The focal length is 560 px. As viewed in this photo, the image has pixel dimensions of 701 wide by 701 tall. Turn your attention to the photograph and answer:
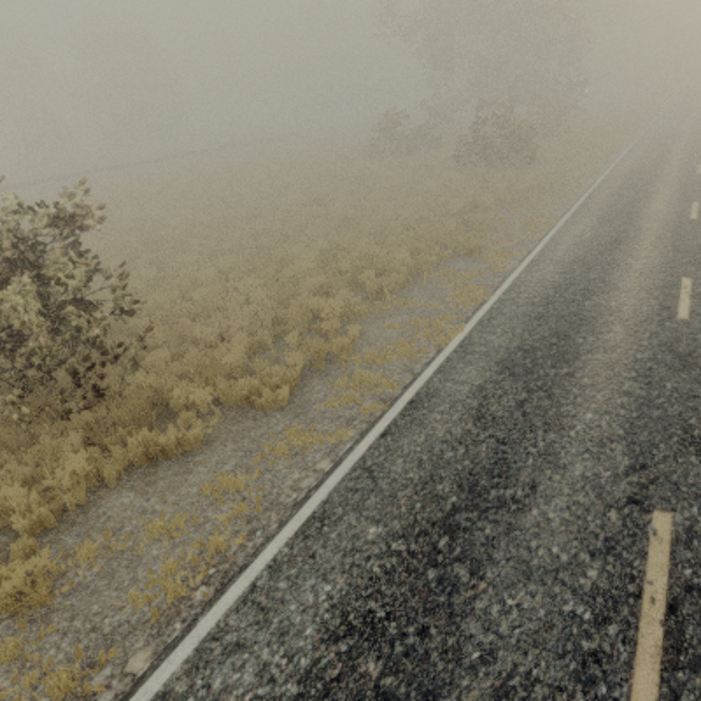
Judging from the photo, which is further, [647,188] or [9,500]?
[647,188]

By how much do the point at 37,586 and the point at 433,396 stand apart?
17.1ft

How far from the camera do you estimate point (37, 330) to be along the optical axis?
332 inches

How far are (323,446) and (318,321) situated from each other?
4.21m

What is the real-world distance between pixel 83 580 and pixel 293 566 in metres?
2.33

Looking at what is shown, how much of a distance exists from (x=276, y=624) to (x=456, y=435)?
3234 millimetres

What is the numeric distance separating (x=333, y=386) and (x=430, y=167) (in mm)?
22652

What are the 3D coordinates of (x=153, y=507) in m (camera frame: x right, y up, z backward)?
(-2.40, -1.92, -7.33)

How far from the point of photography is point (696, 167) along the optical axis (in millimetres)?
21496

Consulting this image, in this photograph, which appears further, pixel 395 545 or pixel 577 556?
pixel 395 545

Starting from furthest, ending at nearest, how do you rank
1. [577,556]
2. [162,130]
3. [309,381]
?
[162,130] > [309,381] > [577,556]

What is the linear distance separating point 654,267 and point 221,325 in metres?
9.61

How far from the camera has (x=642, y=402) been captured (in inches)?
288

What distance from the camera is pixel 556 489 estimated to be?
6.10 m

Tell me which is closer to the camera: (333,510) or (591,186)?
(333,510)

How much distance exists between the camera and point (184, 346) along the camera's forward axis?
11458 millimetres

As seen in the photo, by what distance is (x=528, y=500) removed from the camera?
6.03 m

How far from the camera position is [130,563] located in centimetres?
652

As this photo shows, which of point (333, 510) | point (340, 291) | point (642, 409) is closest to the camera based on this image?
point (333, 510)

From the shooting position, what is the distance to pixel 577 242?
47.1 ft
